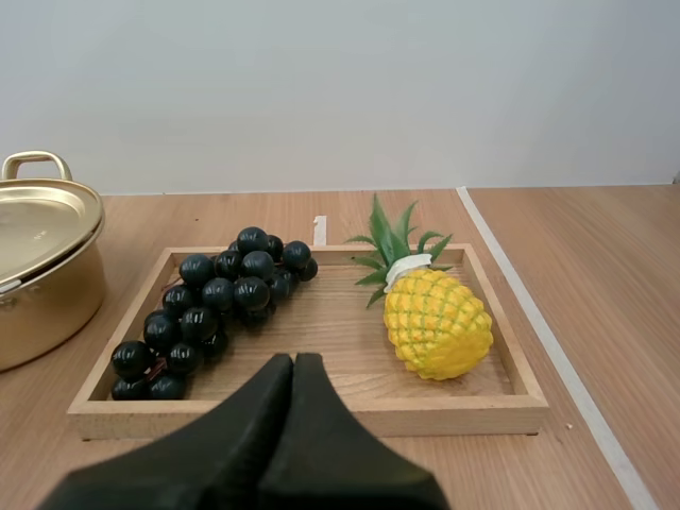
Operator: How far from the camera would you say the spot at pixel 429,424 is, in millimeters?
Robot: About 230 millimeters.
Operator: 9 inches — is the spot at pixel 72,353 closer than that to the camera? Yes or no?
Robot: No.
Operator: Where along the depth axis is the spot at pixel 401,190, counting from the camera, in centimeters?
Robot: About 48.8 centimeters.
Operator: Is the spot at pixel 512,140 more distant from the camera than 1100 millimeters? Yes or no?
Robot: No.
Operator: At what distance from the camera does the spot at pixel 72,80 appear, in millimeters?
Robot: About 410 millimeters.
